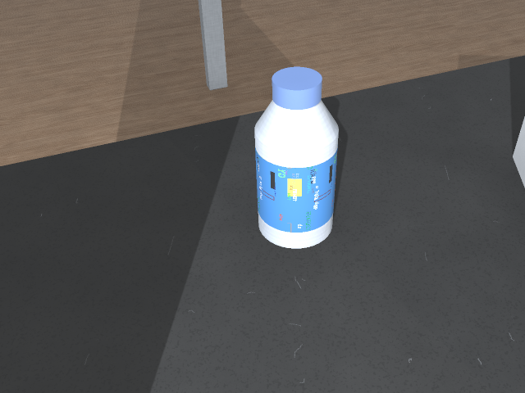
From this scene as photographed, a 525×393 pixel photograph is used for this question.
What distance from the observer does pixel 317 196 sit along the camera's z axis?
37.0cm

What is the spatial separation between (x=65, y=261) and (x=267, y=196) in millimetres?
146

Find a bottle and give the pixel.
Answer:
[296, 161]

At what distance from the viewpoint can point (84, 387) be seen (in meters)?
0.315

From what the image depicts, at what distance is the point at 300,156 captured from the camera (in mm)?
346

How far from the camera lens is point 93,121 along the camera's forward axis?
184.1 centimetres

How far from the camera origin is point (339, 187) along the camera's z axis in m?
0.447

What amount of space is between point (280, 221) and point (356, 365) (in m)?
0.108

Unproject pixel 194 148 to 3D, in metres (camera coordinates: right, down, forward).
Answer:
(-0.058, -0.041, 0.494)

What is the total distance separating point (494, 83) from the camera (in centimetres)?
56.8

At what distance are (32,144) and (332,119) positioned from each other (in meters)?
1.579

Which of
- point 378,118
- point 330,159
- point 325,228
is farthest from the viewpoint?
point 378,118

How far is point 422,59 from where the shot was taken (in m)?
2.118

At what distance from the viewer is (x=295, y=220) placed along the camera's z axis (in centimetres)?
37.9

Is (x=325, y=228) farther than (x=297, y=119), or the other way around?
(x=325, y=228)

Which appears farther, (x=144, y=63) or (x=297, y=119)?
(x=144, y=63)

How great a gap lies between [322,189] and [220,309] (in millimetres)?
100

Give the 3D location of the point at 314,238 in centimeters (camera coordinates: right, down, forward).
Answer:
(3.6, 2.9, 39.3)
